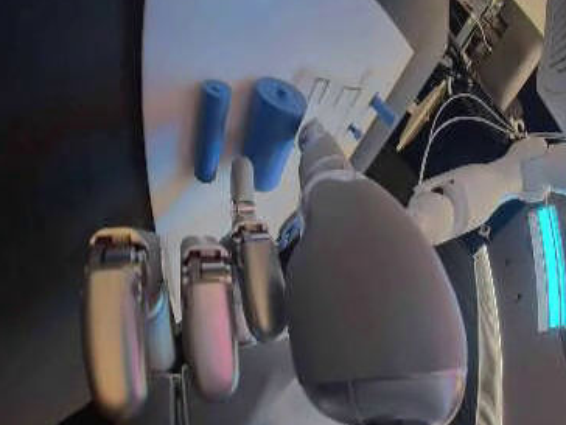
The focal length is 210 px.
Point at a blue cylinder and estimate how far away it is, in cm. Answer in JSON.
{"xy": [215, 95], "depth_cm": 8.7}
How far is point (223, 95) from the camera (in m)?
0.089
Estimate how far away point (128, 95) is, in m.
0.069
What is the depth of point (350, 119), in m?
0.257
